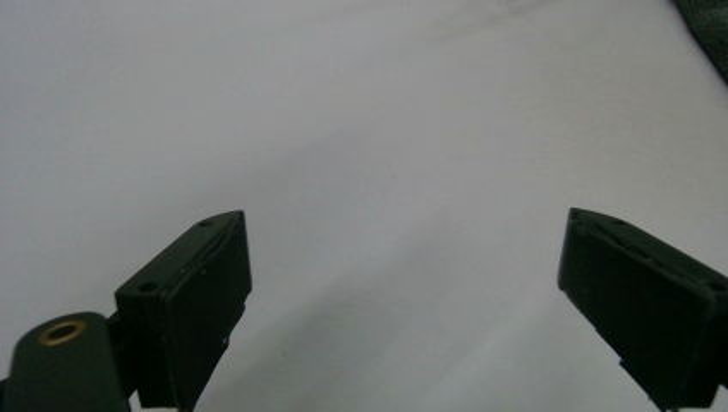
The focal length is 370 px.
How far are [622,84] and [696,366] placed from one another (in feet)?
0.80

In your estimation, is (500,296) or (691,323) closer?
(691,323)

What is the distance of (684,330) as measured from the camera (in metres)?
0.06

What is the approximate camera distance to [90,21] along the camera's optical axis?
0.23m

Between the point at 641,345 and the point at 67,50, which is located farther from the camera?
the point at 67,50

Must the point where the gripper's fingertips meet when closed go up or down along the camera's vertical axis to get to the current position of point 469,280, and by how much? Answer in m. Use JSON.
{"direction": "down", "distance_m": 0.023}

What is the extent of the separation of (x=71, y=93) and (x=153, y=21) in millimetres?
77

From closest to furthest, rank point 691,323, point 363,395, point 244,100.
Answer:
point 691,323
point 363,395
point 244,100

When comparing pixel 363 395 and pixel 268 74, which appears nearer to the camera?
pixel 363 395

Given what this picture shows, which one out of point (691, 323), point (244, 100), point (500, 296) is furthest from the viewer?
point (244, 100)

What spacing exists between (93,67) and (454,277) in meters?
0.22

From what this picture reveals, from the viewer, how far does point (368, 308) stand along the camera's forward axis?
140mm

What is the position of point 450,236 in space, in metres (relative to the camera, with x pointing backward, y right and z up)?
(-0.163, 0.038, -0.013)

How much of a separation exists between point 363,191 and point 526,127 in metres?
0.11

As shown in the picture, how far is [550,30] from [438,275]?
0.765 feet

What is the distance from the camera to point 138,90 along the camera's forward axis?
198mm

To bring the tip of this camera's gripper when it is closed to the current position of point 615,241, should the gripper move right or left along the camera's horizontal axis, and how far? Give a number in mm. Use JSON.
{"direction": "right", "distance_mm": 42}

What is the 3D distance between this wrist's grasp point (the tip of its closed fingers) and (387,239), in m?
0.05

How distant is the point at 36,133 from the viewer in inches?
6.86

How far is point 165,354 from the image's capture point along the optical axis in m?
0.06

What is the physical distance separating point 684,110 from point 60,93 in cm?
36.2

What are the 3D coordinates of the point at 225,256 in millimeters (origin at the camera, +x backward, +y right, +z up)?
(-81, -30, -11)

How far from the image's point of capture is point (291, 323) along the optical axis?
0.13 m

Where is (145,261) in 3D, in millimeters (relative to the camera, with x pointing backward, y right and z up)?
(-142, -84, -21)

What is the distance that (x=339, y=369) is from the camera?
4.99 inches

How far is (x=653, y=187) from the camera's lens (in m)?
0.19

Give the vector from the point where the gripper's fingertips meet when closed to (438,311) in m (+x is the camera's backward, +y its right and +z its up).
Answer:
(-0.029, 0.019, -0.033)
